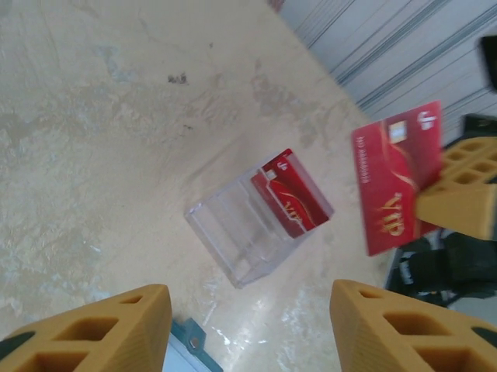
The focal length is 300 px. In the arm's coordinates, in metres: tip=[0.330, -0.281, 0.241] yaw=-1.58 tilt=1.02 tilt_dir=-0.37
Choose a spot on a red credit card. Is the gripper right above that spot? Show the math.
Red credit card: pixel (397, 149)
Going straight down, the gripper lands at: (118, 320)
Gap right in the picture ≈ 0.090 m
Gap up in the picture ≈ 0.081 m
Picture right, in the arm's axes = (cos(yaw), sin(yaw)) = (cos(-1.58), sin(-1.58)) = (-0.009, -1.000)
Picture up, in the arm's axes = (-sin(yaw), cos(yaw)) = (1.000, -0.009)
Move = gap right × picture right + gap up × picture up = 0.090 × (-0.009, -1.000) + 0.081 × (1.000, -0.009) = (0.080, -0.091) m
New position = tip + move = (0.330, -0.281) + (0.080, -0.091) = (0.410, -0.372) m
Length of the move = √(0.080² + (-0.091)²) = 0.121 m
Lined up (within 0.02 m)? 0.121 ≥ 0.02, so no
